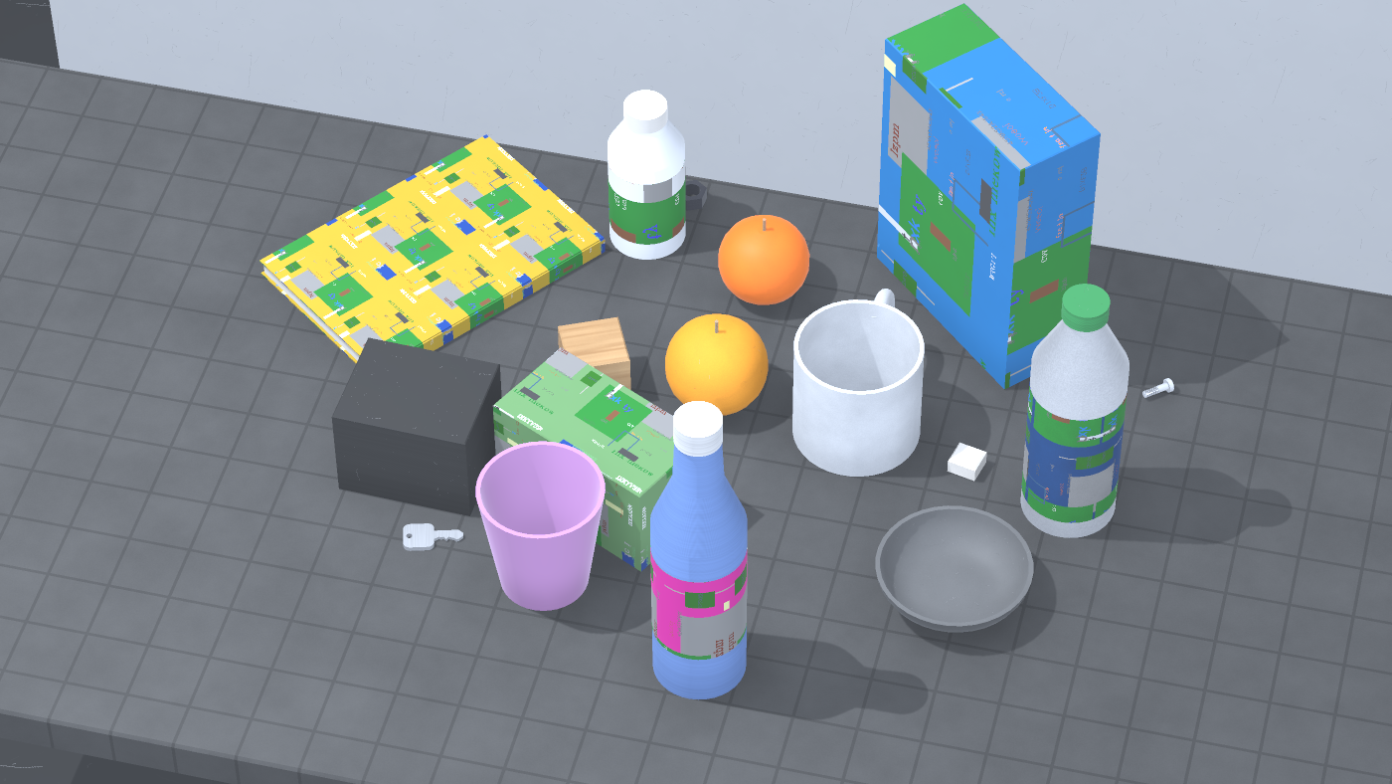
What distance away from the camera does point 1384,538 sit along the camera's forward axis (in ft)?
9.08

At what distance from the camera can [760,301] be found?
2893 mm

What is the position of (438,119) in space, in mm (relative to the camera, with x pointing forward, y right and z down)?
(3513, -214, -227)

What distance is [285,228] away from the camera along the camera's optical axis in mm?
2968

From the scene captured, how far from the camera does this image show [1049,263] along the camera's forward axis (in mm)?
2793

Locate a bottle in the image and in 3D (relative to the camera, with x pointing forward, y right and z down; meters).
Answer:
[1075, 419], at (2.685, 0.242, 0.017)

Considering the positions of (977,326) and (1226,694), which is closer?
(1226,694)

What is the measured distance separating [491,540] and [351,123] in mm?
468

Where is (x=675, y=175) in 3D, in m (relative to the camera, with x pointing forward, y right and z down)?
(2.898, -0.014, -0.149)

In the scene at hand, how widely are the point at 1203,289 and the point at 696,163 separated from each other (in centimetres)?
66.5

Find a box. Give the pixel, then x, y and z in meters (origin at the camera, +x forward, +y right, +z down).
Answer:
(416, 426), at (2.742, -0.182, 0.022)

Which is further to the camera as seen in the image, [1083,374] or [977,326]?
[977,326]

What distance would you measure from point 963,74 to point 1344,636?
1.451 feet

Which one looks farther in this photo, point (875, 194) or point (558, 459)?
point (875, 194)

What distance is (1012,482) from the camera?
2803 mm

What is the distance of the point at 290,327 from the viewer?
9.522ft

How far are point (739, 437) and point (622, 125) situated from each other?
233mm

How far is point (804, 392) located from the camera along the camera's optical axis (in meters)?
2.77

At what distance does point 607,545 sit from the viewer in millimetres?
2760
